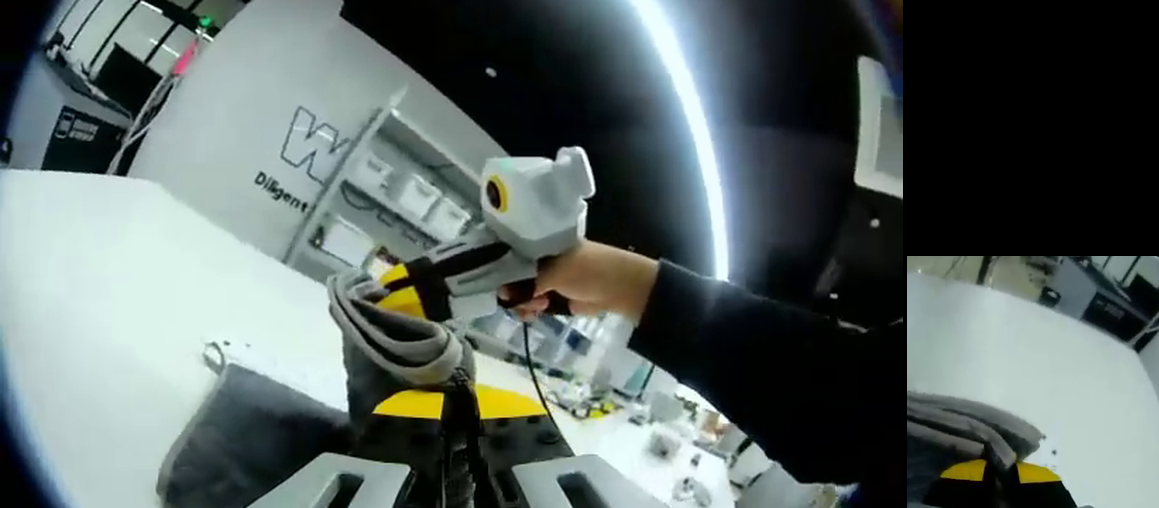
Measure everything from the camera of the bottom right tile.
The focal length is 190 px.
Does the spot at pixel (924, 412) lie farther from the camera than the white tabletop at (993, 359)? (yes/no)

no

Is the spot at pixel (1096, 455) less than 50 centimetres from the camera? (yes/no)

yes

Along the viewing direction, how far away is the spot at pixel (1035, 309)? Measure in cm.

59.1 centimetres

Work out how far the spot at pixel (954, 353) is from the camera's viewpoint. Measure in cm.

33.4 centimetres

